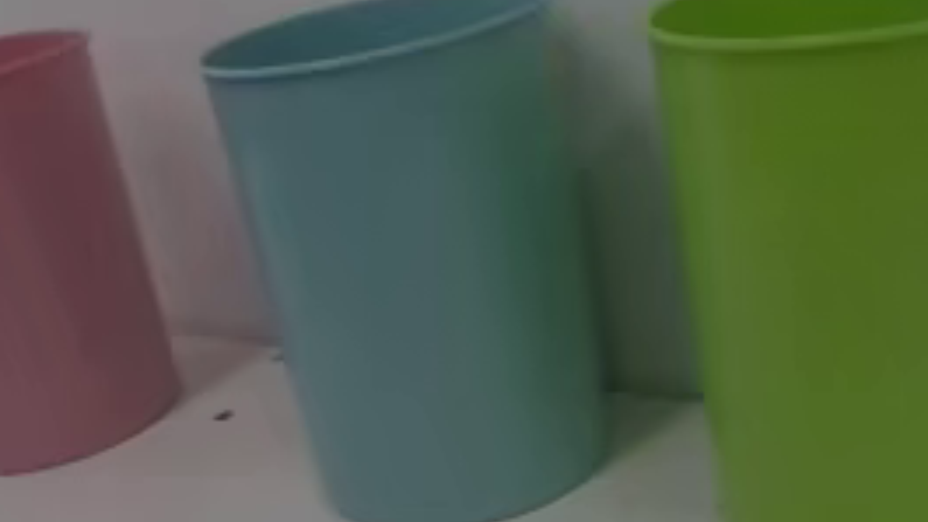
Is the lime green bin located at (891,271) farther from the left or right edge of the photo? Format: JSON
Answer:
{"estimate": "left"}
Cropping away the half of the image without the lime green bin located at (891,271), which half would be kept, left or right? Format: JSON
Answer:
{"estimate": "right"}
